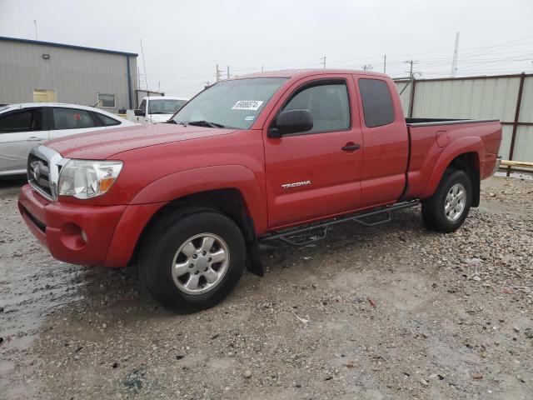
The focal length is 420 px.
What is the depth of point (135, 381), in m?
2.490
